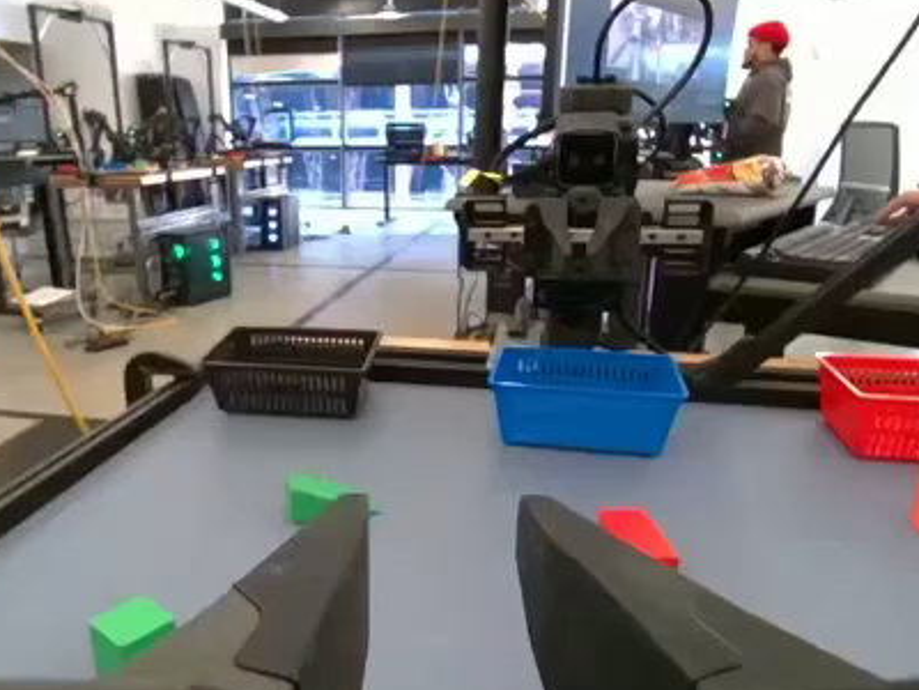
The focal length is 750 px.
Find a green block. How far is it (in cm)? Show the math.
Position in the image: (127, 629)
Opposite edges: (93, 649), (169, 611)
Apparent size = √((169 − 93)² + (649 − 611)²) = 85 px
Real size ≈ 3.7 cm
Distance = focal length × real size ÷ apparent size = 750 × 3.7 ÷ 85 = 32.6 cm
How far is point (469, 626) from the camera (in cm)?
39.5
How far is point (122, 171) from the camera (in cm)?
475.6
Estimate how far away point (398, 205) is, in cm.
584.7
